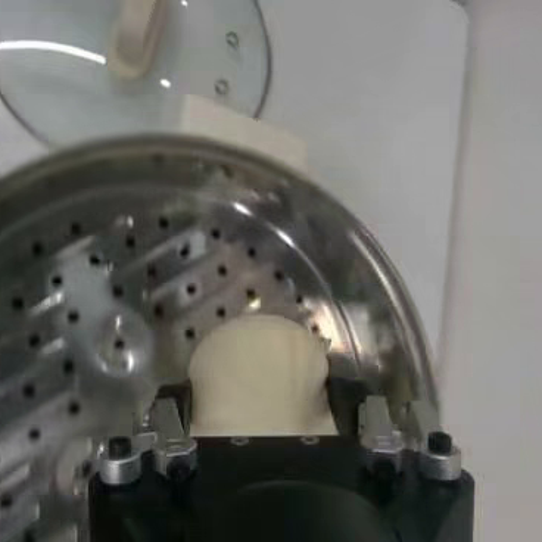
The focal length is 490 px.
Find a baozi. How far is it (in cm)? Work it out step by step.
Pixel: (259, 371)
Opposite edges: (189, 377), (327, 374)
Span in pixels = √((327 − 189)² + (377 − 374)²) = 138 px
Real span ≈ 6.6 cm
Distance from the camera = focal length × real span / span in pixels = 490 × 6.6 / 138 = 23.4 cm
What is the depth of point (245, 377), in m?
0.226
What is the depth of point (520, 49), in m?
0.557
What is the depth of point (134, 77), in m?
0.458
